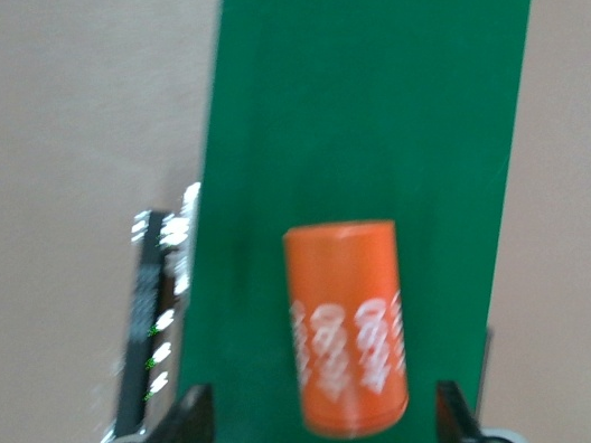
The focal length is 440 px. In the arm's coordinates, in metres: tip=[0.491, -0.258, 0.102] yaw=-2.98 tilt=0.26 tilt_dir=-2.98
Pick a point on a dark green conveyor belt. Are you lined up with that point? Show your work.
Dark green conveyor belt: pixel (362, 94)
Going straight down, the gripper lands at: (326, 397)
Gap right in the image ≈ 0.028 m
Gap up in the image ≈ 0.123 m
Image right, in the arm's axes = (cos(yaw), sin(yaw)) = (cos(-2.98), sin(-2.98)) = (-0.987, -0.161)
Image up, in the arm's axes = (-sin(yaw), cos(yaw)) = (0.161, -0.987)
Move = gap right × image right + gap up × image up = 0.028 × (-0.987, -0.161) + 0.123 × (0.161, -0.987) = (-0.008, -0.126) m
New position = tip + move = (0.491, -0.258) + (-0.008, -0.126) = (0.483, -0.384) m
Distance to move = √((-0.008)² + (-0.126)²) = 0.126 m
Lined up (within 0.02 m)? 0.126 ≥ 0.02, so no
